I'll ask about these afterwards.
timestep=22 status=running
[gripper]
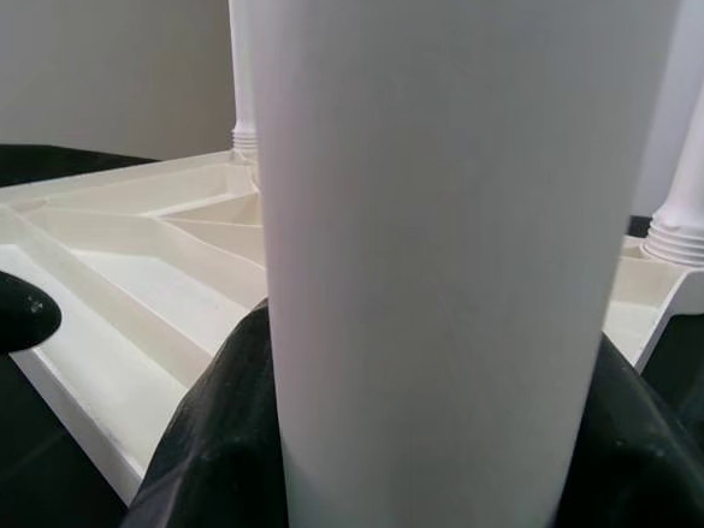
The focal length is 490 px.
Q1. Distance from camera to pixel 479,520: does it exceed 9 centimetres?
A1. no

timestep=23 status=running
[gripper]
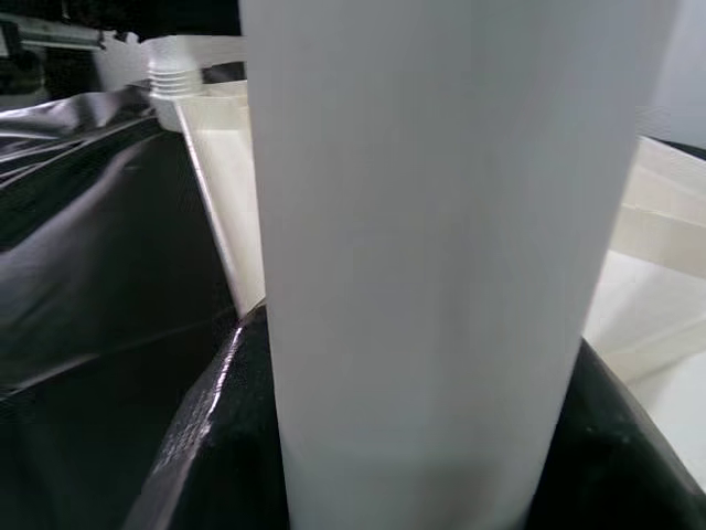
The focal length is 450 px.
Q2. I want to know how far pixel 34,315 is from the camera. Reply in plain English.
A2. The camera is 26.5 centimetres from pixel 34,315.

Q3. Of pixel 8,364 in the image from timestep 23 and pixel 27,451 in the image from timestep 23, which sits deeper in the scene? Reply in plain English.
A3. Looks like pixel 8,364 in the image from timestep 23.

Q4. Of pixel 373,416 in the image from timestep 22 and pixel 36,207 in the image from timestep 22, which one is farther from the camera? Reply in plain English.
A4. Pixel 36,207 in the image from timestep 22 is further.

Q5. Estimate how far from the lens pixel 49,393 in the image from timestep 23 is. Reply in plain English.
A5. Maybe 22.5 centimetres.

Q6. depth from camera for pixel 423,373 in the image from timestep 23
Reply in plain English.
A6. Somewhere near 5.2 centimetres.

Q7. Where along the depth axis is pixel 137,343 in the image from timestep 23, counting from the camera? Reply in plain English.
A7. 25.4 centimetres.

